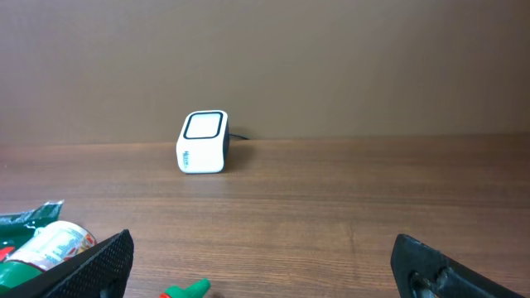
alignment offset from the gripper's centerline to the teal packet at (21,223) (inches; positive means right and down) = (-13.4, 7.1)
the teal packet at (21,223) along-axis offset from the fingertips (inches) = 8.7
